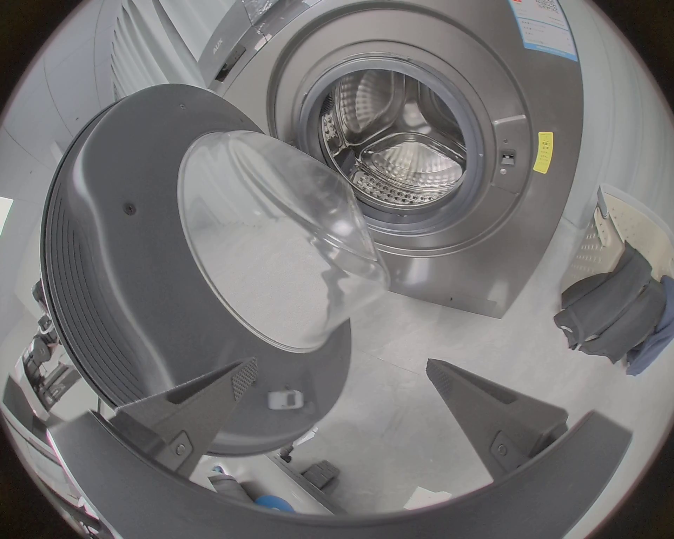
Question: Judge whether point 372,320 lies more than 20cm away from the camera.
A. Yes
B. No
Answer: A

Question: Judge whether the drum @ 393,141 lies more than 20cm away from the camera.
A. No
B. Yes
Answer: B

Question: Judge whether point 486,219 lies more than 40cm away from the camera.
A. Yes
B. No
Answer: B

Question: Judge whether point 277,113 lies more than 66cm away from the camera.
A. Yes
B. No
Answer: B

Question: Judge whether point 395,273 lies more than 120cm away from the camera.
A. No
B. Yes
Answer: A

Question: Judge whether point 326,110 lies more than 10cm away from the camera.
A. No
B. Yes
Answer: B

